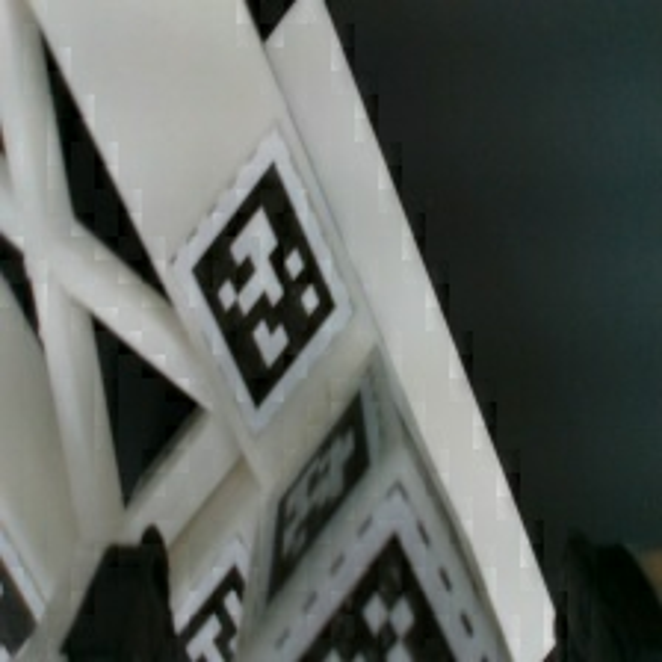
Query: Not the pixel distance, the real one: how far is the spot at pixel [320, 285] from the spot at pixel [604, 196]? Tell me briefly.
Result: About 16.0 cm, straight-line.
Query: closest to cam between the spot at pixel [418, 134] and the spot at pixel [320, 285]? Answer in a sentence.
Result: The spot at pixel [320, 285] is closer.
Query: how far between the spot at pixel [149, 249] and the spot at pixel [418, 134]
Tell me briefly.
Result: Approximately 12.2 cm.
